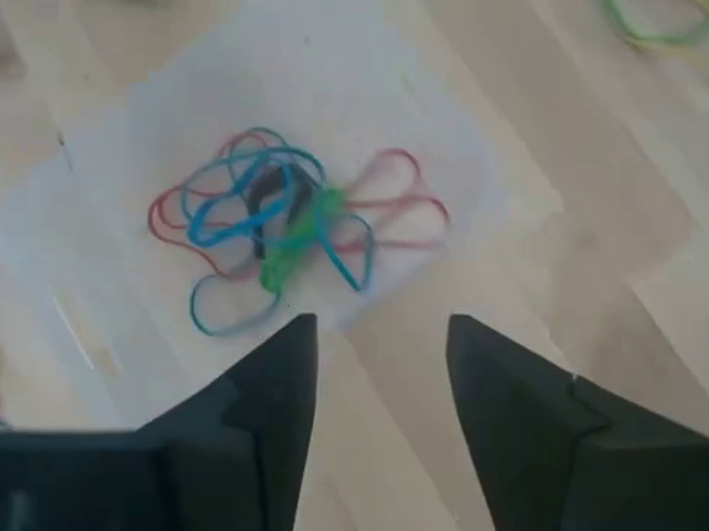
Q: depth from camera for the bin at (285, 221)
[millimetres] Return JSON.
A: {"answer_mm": 256}
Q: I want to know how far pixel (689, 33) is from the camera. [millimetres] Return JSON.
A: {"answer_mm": 260}
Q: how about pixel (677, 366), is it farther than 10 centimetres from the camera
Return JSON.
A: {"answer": true}
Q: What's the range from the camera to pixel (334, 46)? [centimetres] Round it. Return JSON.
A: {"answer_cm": 28}
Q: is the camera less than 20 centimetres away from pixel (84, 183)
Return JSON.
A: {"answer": false}
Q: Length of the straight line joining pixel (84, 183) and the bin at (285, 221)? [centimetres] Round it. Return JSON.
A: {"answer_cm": 14}
